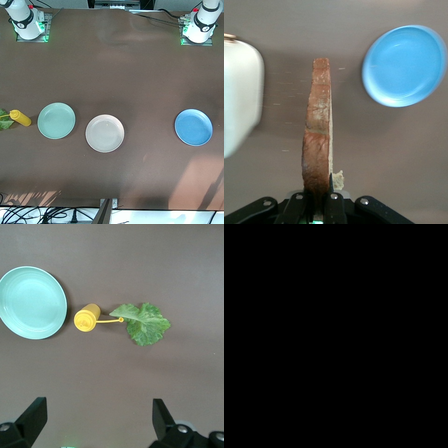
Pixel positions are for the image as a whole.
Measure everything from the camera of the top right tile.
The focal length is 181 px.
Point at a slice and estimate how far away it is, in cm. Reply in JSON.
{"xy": [318, 126], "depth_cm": 12.4}
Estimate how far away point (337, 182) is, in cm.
16.6
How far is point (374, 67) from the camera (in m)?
0.45
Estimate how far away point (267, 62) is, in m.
0.45
